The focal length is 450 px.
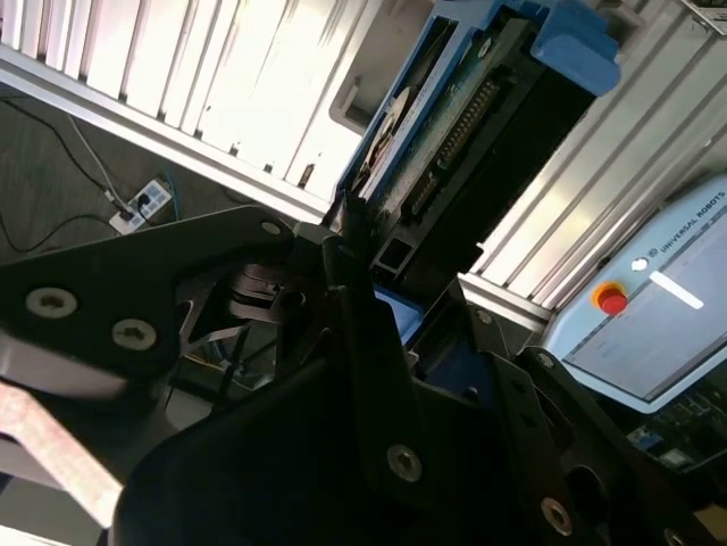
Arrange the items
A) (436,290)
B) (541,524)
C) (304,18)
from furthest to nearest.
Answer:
1. (304,18)
2. (436,290)
3. (541,524)

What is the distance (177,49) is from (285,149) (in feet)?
0.45

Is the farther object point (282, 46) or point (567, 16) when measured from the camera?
point (282, 46)

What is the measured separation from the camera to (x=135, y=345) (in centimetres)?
6.7

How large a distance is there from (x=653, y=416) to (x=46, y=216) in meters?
2.31

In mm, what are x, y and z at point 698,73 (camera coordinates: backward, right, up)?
(-432, 327, 192)

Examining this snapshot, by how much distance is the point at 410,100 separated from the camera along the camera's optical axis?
165mm

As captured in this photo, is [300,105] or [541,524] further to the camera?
[300,105]

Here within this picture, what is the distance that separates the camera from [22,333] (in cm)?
6.1

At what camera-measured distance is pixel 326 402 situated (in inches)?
3.00

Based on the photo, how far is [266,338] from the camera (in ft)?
4.81

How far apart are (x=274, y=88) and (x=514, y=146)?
393mm

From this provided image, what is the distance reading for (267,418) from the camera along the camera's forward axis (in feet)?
0.23

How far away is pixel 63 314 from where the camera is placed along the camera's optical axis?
0.07m

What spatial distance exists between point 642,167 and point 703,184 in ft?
0.20

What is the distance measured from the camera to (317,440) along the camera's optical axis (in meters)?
0.07

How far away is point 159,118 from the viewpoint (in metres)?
0.47

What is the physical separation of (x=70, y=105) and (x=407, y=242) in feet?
1.58

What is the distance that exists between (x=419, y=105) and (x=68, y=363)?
0.12 m

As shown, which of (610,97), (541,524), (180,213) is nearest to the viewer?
(541,524)

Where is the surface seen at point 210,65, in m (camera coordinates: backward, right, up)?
(-0.439, -0.148, 0.201)

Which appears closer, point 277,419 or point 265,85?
point 277,419

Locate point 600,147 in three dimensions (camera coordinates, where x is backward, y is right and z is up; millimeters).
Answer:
(-472, 252, 130)
